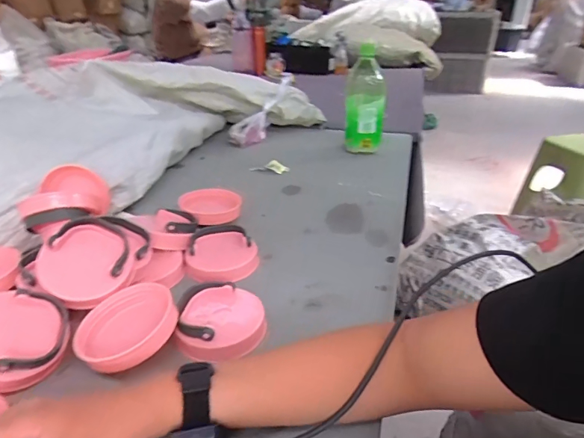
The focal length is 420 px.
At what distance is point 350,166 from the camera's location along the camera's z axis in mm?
854

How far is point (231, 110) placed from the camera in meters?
1.000

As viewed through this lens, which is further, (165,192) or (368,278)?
(165,192)

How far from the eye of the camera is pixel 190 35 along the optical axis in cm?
225.4

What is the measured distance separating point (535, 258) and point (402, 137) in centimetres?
63.3

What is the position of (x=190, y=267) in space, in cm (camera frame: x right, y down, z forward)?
(-13.0, 6.1, 53.5)

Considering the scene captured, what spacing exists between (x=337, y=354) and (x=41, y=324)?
0.948 feet

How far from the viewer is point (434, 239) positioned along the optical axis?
4.698 feet

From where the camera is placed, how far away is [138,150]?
0.721 meters

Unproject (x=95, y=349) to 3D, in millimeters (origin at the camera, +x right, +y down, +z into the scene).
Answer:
(-193, 128, 412)

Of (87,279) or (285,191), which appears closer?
(87,279)

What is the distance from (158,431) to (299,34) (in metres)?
1.992

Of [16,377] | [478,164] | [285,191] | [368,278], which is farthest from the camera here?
[478,164]

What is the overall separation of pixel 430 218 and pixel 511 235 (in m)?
0.703

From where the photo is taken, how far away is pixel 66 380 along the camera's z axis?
0.410 m

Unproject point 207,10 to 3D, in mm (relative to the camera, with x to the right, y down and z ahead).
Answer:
(-412, -1014, 2036)

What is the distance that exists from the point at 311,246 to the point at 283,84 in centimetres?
52.1

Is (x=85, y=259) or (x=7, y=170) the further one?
(x=7, y=170)

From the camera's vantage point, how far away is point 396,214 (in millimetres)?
661

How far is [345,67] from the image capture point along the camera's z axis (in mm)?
1744

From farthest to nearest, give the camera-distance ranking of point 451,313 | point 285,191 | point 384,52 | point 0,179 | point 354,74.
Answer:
point 384,52
point 354,74
point 285,191
point 0,179
point 451,313

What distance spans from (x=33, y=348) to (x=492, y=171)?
2.544m

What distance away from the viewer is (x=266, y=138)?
99.9 cm
